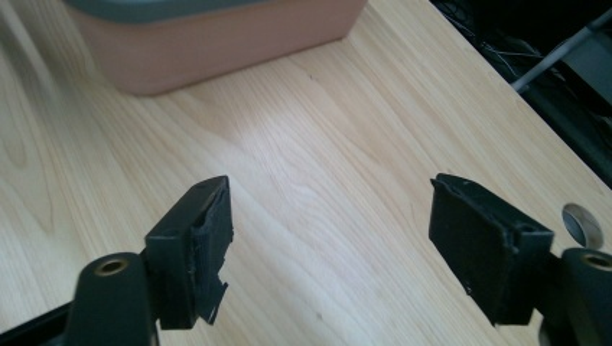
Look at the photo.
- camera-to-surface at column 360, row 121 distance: 295 mm
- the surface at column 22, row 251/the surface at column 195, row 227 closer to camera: the surface at column 195, row 227
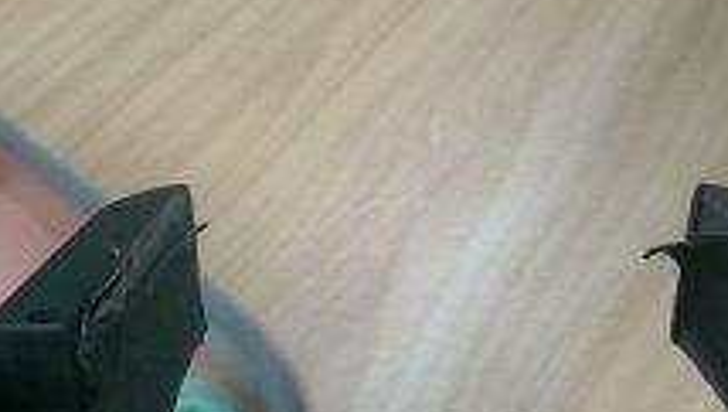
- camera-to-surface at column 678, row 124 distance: 265 mm
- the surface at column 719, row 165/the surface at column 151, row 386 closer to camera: the surface at column 151, row 386
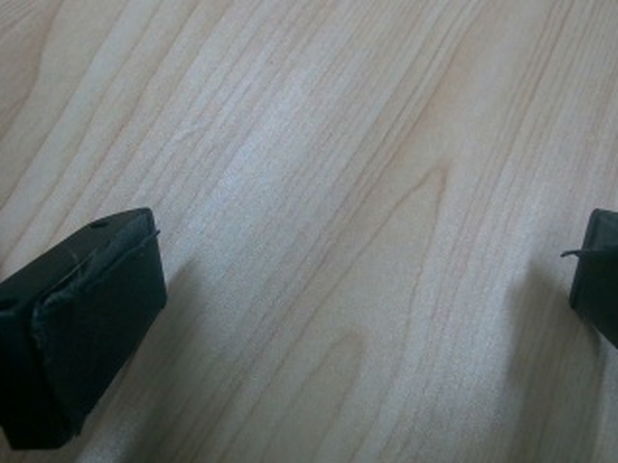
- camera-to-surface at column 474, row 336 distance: 92 mm
